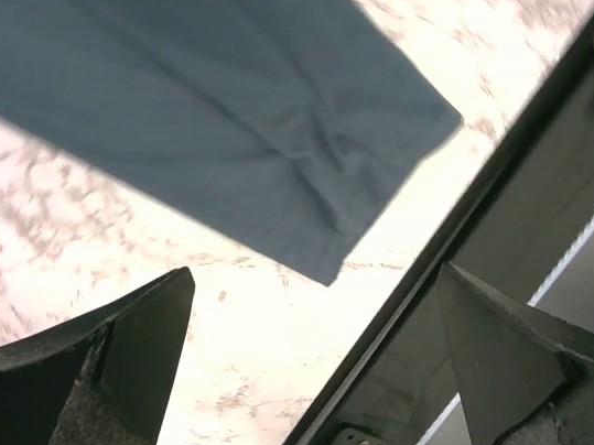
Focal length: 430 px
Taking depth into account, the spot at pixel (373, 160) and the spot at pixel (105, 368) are 292 millimetres apart.
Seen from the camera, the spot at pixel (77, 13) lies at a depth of 274 millimetres.
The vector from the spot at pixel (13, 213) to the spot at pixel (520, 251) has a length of 433 millimetres.
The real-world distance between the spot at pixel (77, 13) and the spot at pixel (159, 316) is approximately 241 millimetres.
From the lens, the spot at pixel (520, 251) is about 417 millimetres away.
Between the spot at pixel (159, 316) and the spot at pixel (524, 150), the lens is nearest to the spot at pixel (159, 316).
